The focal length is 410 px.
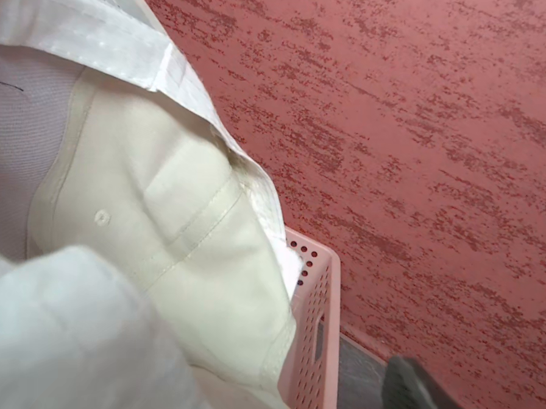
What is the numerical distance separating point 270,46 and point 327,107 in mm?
100

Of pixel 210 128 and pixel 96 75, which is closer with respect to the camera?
pixel 96 75

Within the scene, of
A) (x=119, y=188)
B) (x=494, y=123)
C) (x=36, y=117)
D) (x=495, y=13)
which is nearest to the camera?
(x=36, y=117)

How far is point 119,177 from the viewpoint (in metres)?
0.199

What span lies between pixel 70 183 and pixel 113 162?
0.071 ft

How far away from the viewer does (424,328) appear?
56.3 cm

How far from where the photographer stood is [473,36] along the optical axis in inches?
16.78

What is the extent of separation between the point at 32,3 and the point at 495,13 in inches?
17.07

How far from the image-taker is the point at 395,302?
1.846ft

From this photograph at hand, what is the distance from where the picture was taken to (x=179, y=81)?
0.622ft

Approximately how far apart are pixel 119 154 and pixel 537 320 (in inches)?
20.30

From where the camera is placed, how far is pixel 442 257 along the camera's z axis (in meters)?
0.522

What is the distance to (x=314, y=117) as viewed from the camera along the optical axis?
1.669ft

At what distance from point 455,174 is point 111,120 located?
0.408 meters

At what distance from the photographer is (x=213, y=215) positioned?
0.697 feet

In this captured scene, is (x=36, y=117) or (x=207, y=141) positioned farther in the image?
(x=207, y=141)

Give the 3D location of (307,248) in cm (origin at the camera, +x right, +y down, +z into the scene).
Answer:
(4.3, 4.9, 55.2)

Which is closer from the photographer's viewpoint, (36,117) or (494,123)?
(36,117)

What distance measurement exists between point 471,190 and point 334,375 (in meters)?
0.249

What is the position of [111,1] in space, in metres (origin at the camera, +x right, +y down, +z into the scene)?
(-0.070, -0.083, 0.165)

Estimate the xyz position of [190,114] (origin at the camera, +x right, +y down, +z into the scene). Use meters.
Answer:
(-0.043, -0.044, 0.205)

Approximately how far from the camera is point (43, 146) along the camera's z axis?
175 millimetres

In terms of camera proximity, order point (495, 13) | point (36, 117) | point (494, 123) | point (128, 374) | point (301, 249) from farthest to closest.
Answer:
point (301, 249) > point (494, 123) > point (495, 13) > point (36, 117) > point (128, 374)
